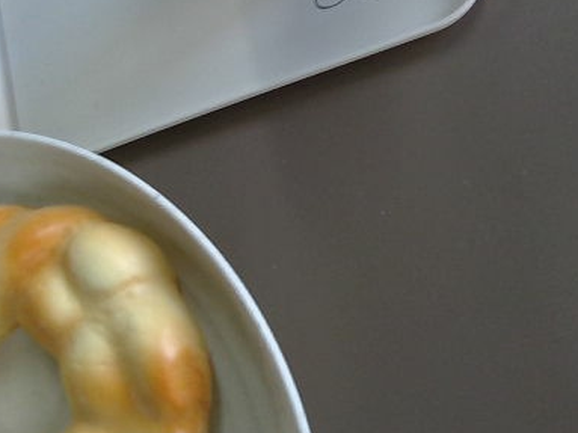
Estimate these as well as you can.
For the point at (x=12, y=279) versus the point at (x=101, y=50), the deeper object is the point at (x=101, y=50).
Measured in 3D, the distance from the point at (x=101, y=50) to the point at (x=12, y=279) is 258 mm.
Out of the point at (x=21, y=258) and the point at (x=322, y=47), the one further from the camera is the point at (x=322, y=47).
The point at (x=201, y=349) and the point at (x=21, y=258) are 53 mm apart.
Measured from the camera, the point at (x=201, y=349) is 187 mm away.
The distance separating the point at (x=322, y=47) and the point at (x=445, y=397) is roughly 182 mm.
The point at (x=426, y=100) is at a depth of 344 mm.
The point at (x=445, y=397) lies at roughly 333 mm from the camera.
